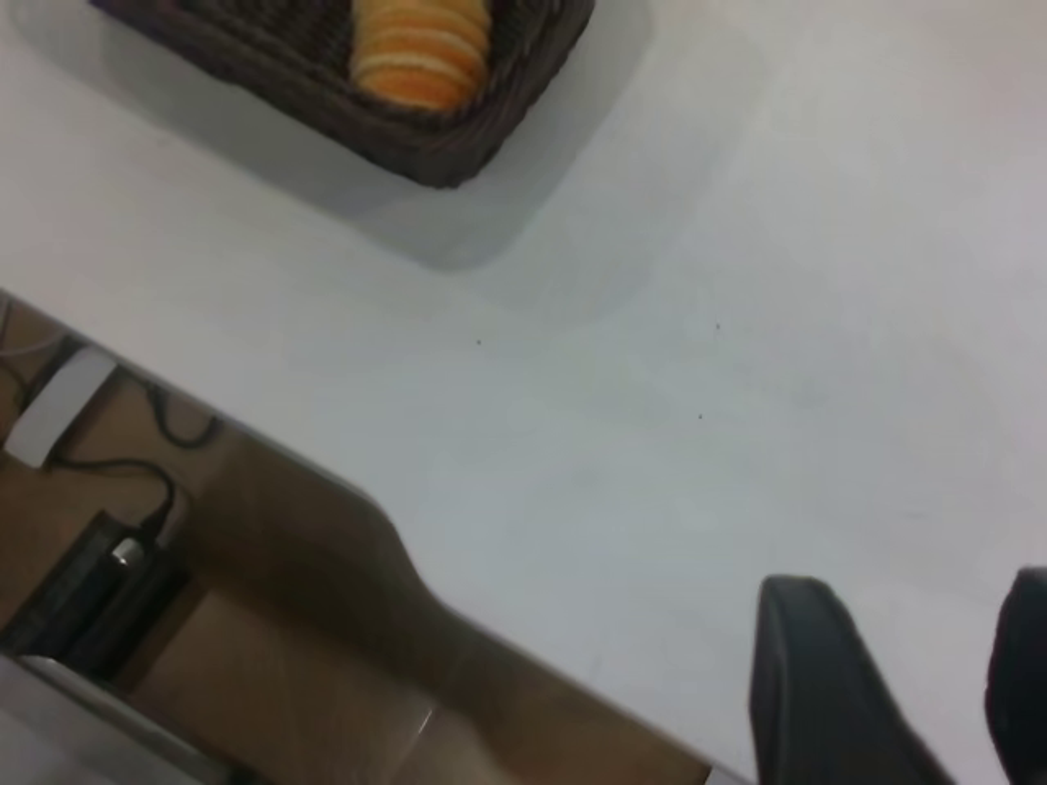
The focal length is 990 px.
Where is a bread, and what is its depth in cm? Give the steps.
Pixel: (419, 49)
Opposite edges: (352, 55), (486, 55)
Size in pixels = 486 - 352 = 134 px
Real size: about 6.1 cm
Depth = focal length * real size / size in pixels = 990 * 6.1 / 134 = 45.1 cm
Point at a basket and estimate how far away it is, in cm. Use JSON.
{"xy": [285, 49], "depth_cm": 38.6}
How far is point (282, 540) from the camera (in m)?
1.26
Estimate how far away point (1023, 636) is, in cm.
12.1
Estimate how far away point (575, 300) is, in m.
0.46
